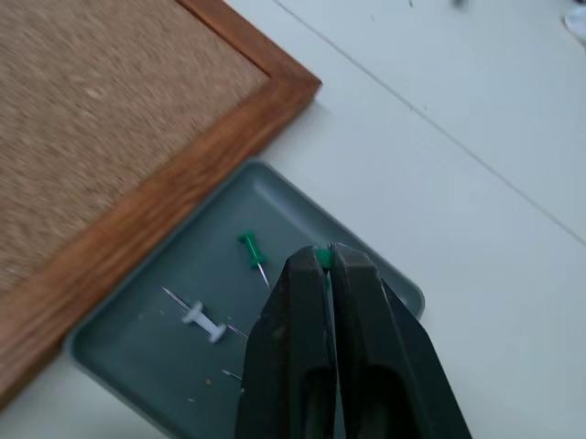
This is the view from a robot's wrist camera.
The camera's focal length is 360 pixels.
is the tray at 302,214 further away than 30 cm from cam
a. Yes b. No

b

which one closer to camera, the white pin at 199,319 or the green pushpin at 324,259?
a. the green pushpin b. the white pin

a

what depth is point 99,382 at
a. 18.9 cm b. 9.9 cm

b

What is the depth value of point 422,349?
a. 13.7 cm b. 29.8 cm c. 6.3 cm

c

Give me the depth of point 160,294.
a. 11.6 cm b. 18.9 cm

a

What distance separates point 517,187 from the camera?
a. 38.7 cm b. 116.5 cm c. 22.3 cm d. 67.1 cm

c

